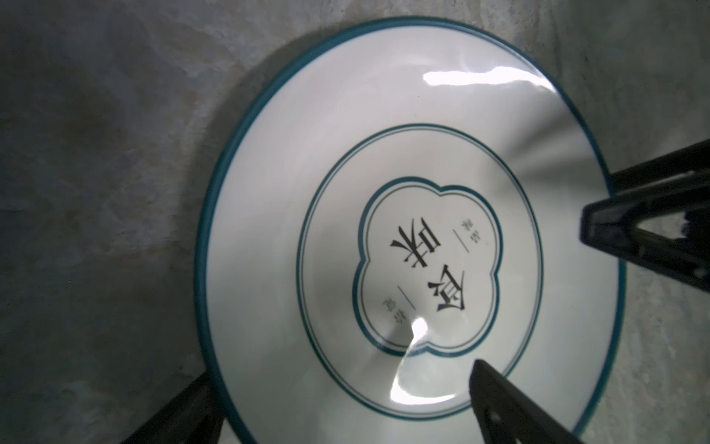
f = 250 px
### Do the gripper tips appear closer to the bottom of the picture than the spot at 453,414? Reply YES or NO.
NO

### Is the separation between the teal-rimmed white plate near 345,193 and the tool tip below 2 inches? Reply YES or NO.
NO

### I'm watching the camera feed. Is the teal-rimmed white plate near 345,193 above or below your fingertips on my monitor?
above

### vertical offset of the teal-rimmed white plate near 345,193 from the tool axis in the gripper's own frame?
up by 2.0 inches

